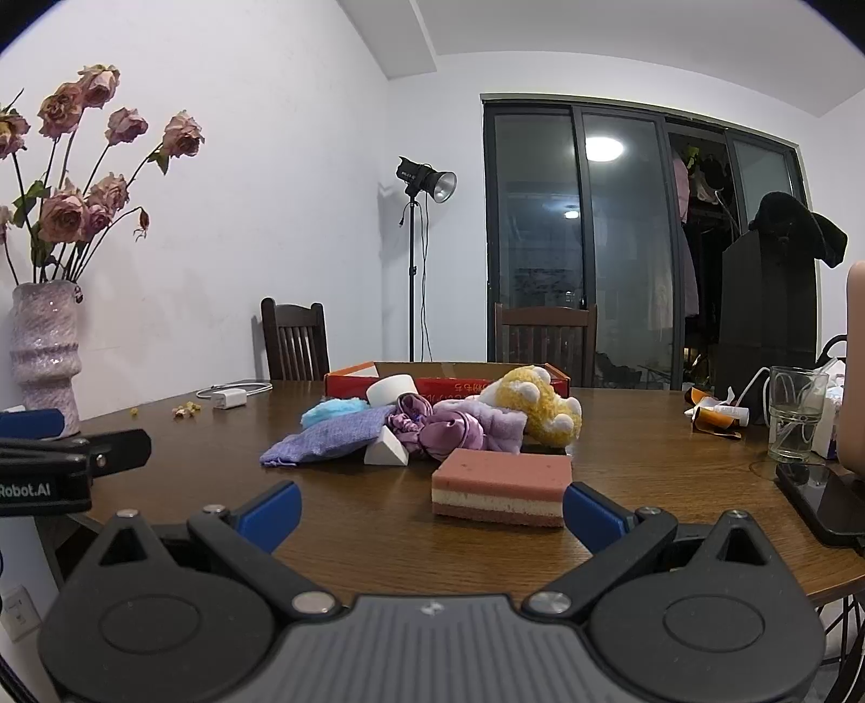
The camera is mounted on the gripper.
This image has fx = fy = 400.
> If the arm must approach the yellow plush toy @ <541, 406> from the side without crossing over the purple cloth pouch @ <330, 441> in the image, should it come from the right or left?
right
> Would it be correct to say the pink layered sponge @ <503, 487> sits farther from the lens than the blue fluffy ball @ <330, 414>?
no
> If the aim is to nudge the pink layered sponge @ <503, 487> so it ends up further from the purple cloth pouch @ <330, 441>, should the gripper contact the pink layered sponge @ <503, 487> on its left or right side from the camera's perspective?
left
